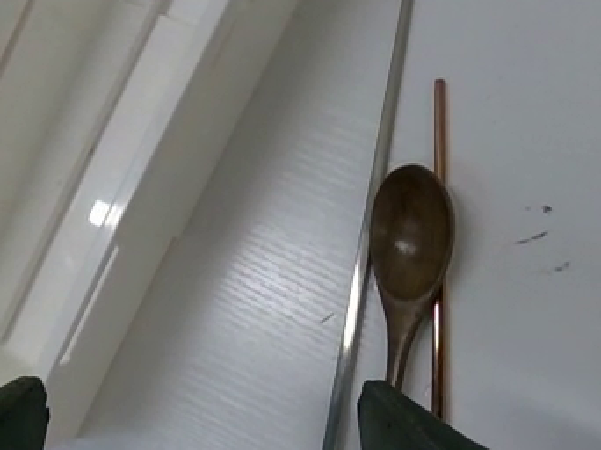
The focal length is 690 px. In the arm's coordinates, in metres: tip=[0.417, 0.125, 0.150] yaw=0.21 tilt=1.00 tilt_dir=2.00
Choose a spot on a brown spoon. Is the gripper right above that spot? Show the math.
Brown spoon: at (412, 213)
Spot straight below the gripper: (322, 385)
Error right in the image ≈ 0.037 m
Error up in the image ≈ 0.062 m
Image right, in the arm's axes = (cos(yaw), sin(yaw)) = (cos(0.21), sin(0.21)) = (0.978, 0.208)
Image up, in the arm's axes = (-sin(yaw), cos(yaw)) = (-0.208, 0.978)
Move = error right * image right + error up * image up = 0.037 * (0.978, 0.208) + 0.062 * (-0.208, 0.978) = (0.023, 0.068) m
New position = tip + move = (0.417, 0.125) + (0.023, 0.068) = (0.440, 0.193) m
Distance to move = sqrt(0.023^2 + 0.068^2) = 0.072 m
Lined up (within 0.02 m)? 0.072 >= 0.02, so no
